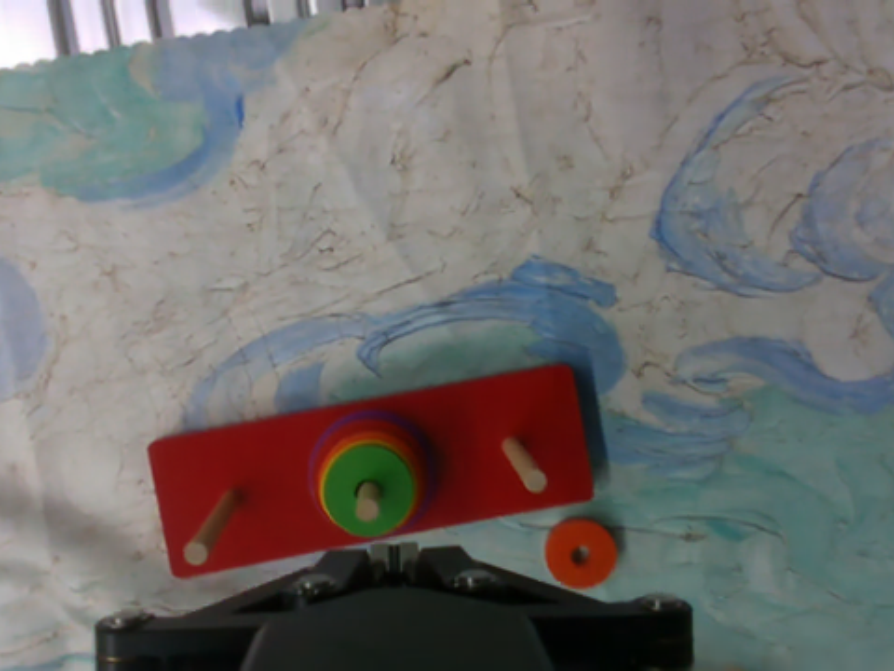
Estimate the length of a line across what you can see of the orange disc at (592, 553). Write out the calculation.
Real size ≈ 3.0 cm
Endpoints: (546, 553), (617, 553)
Size in pixels = 617 − 546 = 71 px
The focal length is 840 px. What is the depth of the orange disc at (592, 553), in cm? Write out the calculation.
Depth = focal length × real size ÷ size in pixels = 840 × 3.0 ÷ 71 = 35.5 cm
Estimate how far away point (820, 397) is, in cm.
35.9
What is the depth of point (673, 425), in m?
0.359
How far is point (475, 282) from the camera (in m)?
0.355
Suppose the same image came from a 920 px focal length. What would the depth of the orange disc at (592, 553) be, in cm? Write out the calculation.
Depth = focal length × real size ÷ size in pixels = 920 × 3.0 ÷ 71 = 38.9 cm
